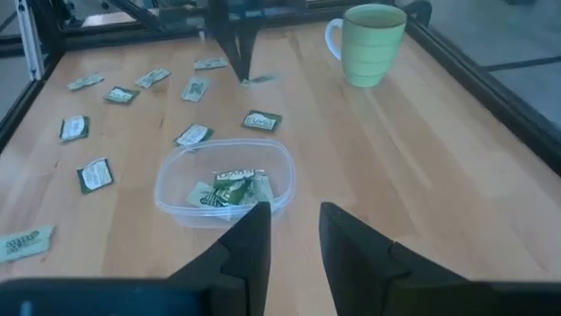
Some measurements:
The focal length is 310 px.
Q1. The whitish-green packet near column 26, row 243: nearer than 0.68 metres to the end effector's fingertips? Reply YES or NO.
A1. YES

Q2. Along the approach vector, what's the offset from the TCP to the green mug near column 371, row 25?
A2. Close to 375 millimetres.

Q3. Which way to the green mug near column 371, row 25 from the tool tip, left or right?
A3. It's right for the green mug near column 371, row 25.

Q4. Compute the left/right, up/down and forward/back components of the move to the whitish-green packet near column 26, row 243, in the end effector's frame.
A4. Move 271 millimetres to the left, 135 millimetres down and 186 millimetres forward.

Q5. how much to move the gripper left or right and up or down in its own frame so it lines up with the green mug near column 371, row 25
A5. Aligning the claw with the green mug near column 371, row 25 in the gripper's own frame takes 138 millimetres to the right and 95 millimetres up.

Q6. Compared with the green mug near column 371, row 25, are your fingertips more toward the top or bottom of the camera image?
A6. The fingertips are closer to the bottom edge than the green mug near column 371, row 25.

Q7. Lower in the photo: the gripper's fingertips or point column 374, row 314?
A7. In the photo, point column 374, row 314 appears lower than the gripper's fingertips.

